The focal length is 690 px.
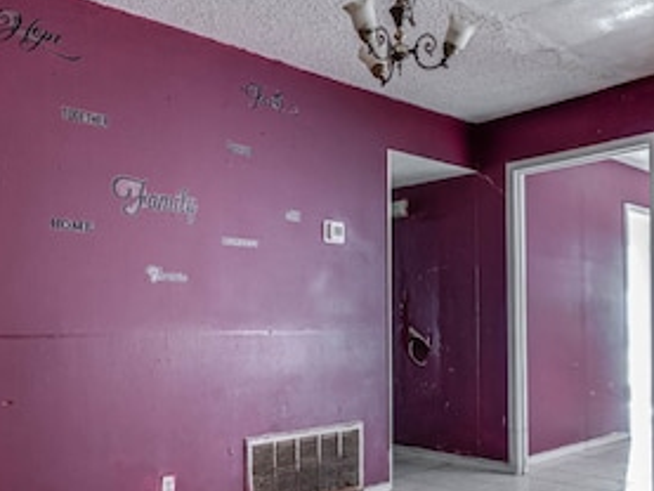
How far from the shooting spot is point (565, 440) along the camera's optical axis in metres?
5.44

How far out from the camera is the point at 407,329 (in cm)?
580

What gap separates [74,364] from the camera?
3194mm

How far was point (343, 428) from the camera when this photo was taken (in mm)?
4211

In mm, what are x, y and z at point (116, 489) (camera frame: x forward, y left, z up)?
(3243, 995, -1175)

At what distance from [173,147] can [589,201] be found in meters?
3.90

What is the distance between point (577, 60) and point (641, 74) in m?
0.55

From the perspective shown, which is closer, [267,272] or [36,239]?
[36,239]

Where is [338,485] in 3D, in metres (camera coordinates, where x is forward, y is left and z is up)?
(4.12, -0.08, -1.49)

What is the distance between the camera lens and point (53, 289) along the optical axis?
318cm

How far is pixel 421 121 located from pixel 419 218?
100cm

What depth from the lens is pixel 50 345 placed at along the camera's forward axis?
10.3 feet

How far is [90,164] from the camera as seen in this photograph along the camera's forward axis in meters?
3.38

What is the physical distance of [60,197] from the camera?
10.7 ft

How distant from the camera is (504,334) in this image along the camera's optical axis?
16.6 feet

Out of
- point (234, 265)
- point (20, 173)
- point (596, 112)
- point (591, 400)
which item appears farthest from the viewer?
point (591, 400)

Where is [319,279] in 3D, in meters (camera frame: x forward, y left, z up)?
(4.24, 0.03, -0.23)

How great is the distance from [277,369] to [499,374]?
76.4 inches

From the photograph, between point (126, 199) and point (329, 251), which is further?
point (329, 251)

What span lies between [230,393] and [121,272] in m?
0.87

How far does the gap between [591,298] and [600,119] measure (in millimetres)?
1874

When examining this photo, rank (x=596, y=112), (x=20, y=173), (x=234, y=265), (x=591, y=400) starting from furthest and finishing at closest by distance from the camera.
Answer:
(x=591, y=400), (x=596, y=112), (x=234, y=265), (x=20, y=173)
